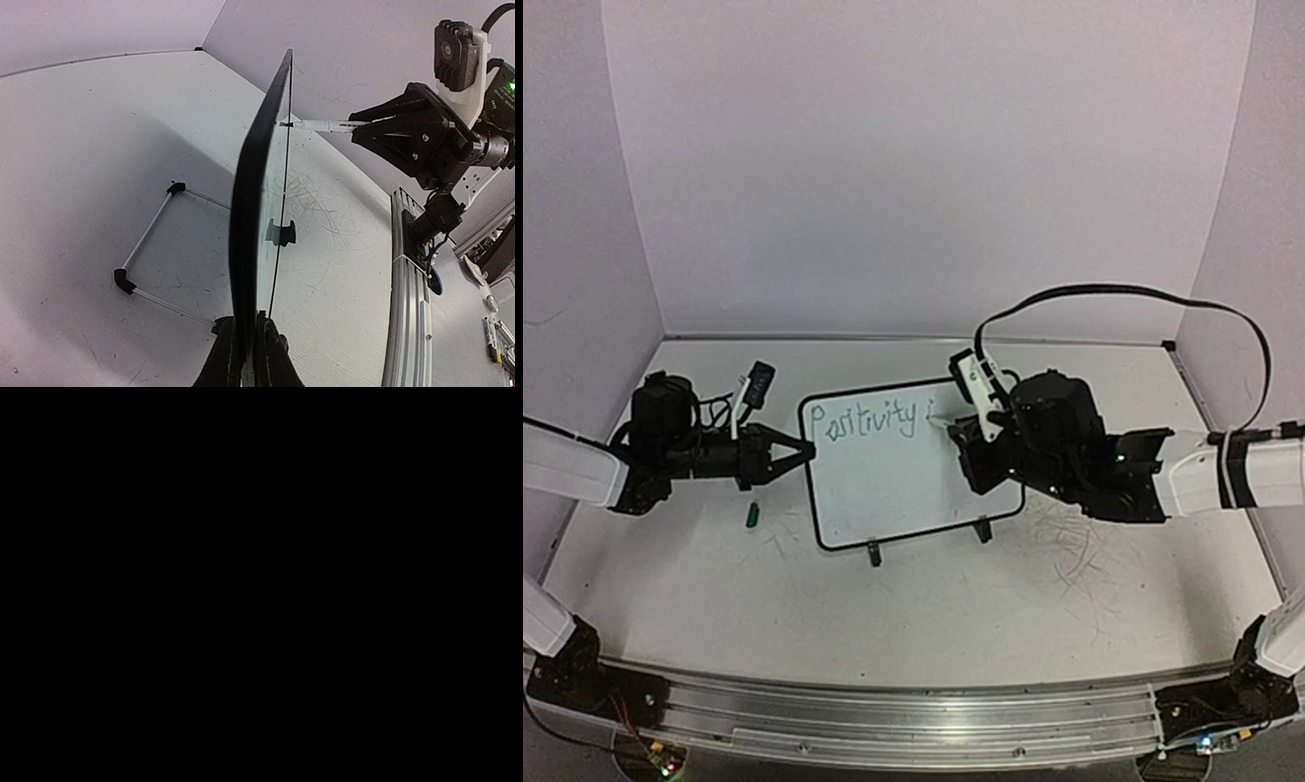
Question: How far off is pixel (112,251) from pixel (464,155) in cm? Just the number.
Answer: 32.7

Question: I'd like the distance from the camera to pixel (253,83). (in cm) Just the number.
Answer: 79.0

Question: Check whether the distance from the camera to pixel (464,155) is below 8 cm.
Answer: No.

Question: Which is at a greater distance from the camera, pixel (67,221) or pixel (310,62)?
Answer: pixel (310,62)

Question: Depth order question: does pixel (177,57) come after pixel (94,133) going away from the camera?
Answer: Yes.

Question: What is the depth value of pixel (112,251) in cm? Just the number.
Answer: 23.6

